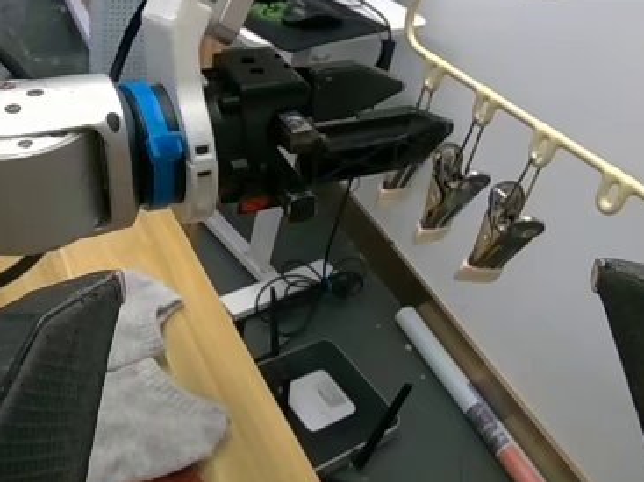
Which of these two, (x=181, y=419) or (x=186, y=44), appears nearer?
(x=186, y=44)

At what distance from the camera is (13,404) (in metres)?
0.068

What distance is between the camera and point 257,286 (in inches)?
53.38

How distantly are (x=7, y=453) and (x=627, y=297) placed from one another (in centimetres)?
8.3

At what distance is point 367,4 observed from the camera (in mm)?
1219

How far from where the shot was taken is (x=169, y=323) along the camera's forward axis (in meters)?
0.505

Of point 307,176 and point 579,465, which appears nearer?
point 307,176

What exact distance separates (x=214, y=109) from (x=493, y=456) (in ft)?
3.675

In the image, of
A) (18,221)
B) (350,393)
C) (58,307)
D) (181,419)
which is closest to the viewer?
(58,307)

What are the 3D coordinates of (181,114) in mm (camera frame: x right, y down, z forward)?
(-54, -49, 262)

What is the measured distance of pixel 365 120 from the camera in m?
0.300

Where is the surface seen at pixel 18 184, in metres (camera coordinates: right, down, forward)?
(-0.106, -0.020, 0.235)

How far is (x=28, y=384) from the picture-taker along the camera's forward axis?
0.235 feet

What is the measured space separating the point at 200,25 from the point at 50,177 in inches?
3.20

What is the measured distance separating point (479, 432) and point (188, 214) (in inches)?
43.16

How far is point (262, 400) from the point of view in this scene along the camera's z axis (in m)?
0.474

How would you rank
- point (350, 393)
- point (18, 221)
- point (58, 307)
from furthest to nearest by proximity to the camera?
point (350, 393)
point (18, 221)
point (58, 307)

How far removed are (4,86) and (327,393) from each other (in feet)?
3.255

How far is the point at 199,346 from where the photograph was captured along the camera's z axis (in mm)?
497

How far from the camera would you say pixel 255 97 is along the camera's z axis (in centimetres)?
27.7

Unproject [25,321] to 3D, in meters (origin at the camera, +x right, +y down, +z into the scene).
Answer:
(-0.034, 0.009, 0.078)

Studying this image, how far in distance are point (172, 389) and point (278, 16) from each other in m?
0.799

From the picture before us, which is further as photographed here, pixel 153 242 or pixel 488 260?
pixel 153 242
